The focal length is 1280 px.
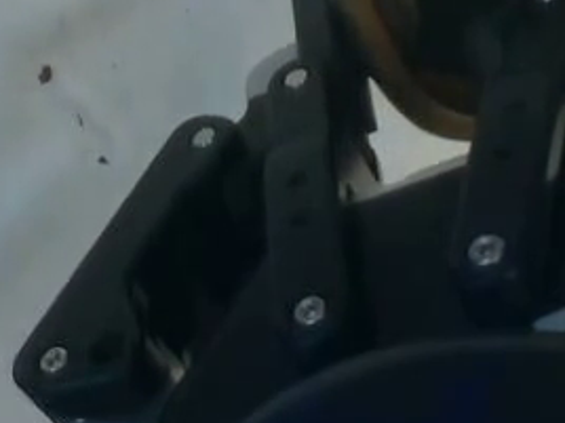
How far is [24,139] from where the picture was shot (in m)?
0.472

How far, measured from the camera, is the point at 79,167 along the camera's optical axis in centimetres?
47.9

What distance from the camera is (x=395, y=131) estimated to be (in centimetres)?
46.5

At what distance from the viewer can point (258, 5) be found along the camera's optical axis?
1.433 feet

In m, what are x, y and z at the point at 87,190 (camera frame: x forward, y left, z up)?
(0.485, 0.074, 0.008)

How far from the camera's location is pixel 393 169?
1.552 ft

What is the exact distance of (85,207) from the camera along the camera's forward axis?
1.607 feet

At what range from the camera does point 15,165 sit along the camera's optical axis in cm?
47.9

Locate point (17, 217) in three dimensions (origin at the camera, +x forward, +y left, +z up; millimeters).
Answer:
(494, 103, -3)

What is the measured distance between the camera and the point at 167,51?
1.472 ft

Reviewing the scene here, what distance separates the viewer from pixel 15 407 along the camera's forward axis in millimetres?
554
